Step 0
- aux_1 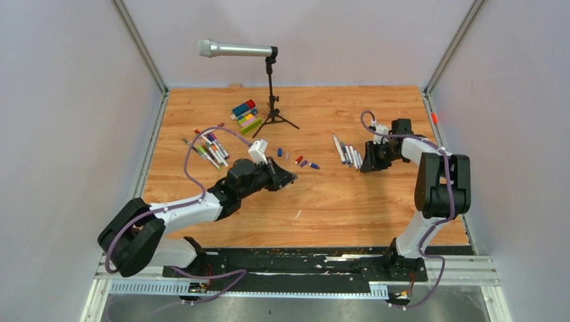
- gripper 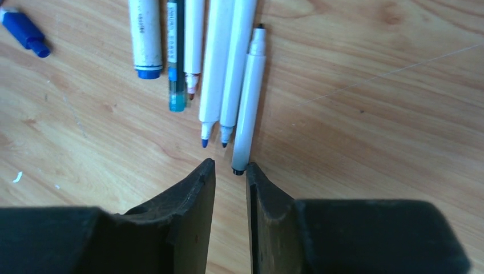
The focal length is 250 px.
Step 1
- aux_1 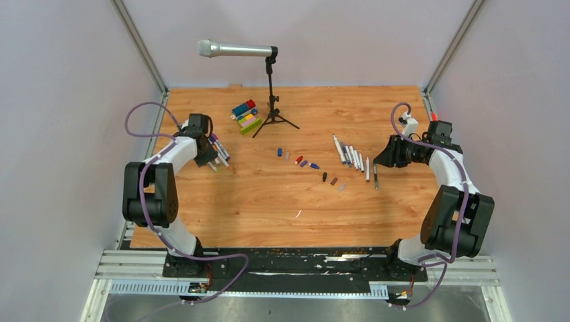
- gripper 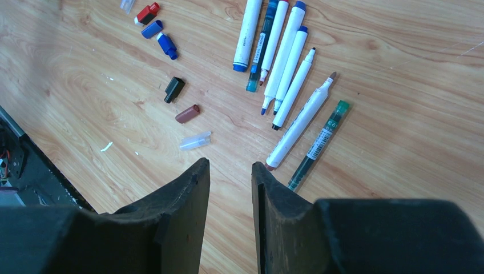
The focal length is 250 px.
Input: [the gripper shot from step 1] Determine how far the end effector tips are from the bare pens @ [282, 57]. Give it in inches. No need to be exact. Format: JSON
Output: {"result_in": 5}
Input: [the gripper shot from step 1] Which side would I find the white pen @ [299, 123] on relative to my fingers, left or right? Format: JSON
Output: {"result": "right"}
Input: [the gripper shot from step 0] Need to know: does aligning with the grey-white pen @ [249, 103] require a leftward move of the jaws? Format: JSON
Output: {"result": false}
